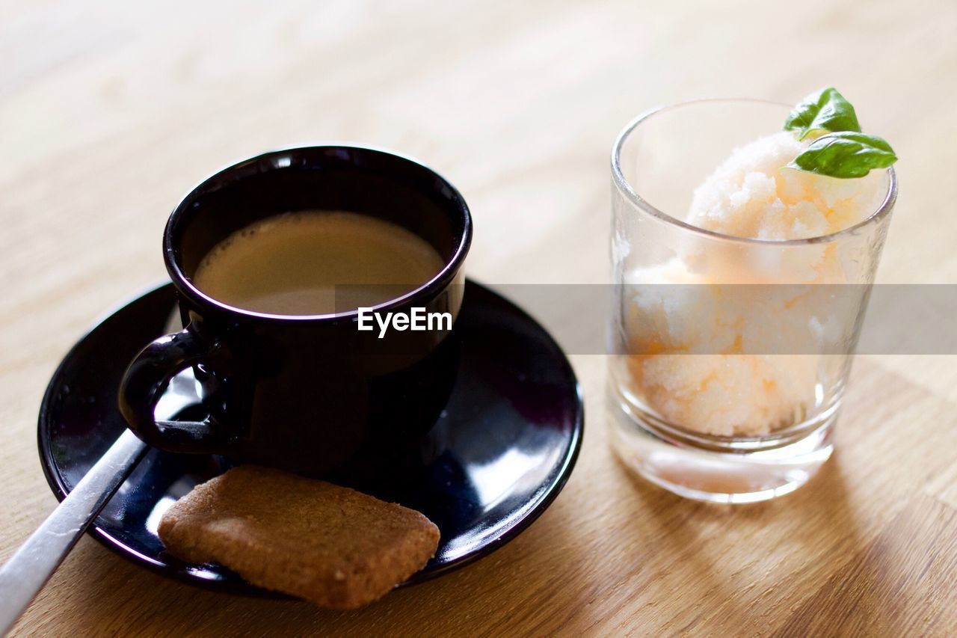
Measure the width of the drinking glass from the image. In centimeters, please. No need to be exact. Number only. 6
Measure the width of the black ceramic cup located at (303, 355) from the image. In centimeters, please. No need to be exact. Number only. 7
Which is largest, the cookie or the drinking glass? drinking glass
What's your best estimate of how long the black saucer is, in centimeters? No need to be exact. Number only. 13
